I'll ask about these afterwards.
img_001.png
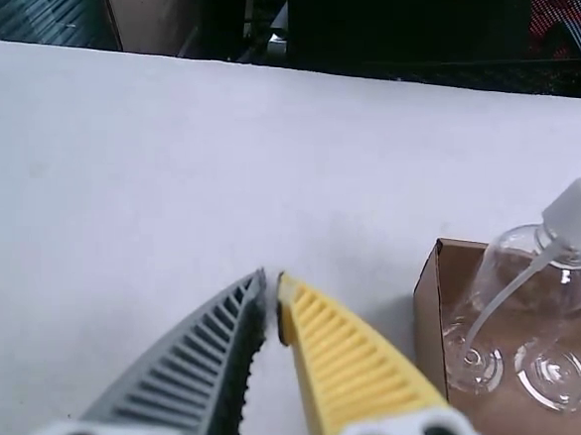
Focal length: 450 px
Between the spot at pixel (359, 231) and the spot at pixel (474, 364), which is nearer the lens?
the spot at pixel (474, 364)
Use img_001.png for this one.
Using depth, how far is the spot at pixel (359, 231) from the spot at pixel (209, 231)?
roughly 9.7 centimeters
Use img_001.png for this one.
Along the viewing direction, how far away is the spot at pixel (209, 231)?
roughly 28.6 centimeters
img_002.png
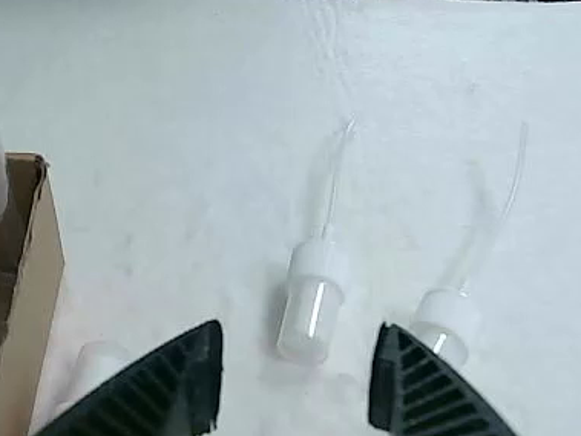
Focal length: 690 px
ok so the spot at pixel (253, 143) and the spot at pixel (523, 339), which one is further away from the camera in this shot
the spot at pixel (253, 143)
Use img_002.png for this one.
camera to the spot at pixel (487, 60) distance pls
roughly 41.9 centimeters
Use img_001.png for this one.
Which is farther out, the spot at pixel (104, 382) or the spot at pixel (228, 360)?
the spot at pixel (104, 382)
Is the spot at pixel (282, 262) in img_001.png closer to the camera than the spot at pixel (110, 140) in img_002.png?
yes
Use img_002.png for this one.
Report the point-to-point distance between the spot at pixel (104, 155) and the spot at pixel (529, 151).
roughly 20.9 centimeters
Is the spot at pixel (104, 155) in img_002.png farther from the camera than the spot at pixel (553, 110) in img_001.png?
no
